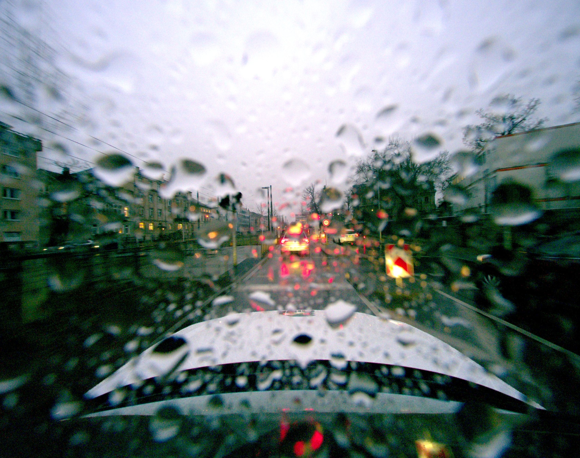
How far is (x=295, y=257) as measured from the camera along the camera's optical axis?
11.7m

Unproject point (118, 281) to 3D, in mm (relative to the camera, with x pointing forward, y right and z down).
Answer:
(6741, -5441, 1655)

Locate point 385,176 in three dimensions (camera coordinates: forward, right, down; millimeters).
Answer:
(5048, 2118, -1171)

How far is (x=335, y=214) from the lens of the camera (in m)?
19.0

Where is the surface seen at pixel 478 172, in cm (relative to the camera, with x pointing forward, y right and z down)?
(2317, 1973, -579)

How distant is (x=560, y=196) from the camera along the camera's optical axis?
1694 centimetres

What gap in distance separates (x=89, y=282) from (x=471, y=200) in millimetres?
34093

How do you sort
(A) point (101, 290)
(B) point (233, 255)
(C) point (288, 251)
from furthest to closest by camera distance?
1. (C) point (288, 251)
2. (B) point (233, 255)
3. (A) point (101, 290)

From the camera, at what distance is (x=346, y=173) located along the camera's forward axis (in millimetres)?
5521

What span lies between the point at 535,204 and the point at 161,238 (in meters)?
67.0

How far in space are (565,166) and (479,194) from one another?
8315 millimetres

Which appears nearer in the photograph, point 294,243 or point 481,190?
point 294,243

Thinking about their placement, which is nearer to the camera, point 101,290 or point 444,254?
point 444,254

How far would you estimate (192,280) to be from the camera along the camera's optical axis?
6.52 meters

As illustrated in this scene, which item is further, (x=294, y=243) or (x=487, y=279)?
(x=294, y=243)

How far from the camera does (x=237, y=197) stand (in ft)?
29.3

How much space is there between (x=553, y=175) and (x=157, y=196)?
72842 millimetres

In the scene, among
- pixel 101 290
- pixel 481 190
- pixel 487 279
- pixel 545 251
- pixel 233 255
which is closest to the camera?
pixel 545 251

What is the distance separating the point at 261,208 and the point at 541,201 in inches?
968

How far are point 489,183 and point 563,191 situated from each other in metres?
4.62

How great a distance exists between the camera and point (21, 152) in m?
3.56

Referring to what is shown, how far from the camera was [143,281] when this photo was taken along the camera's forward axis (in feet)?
21.5

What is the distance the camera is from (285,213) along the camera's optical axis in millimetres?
11825
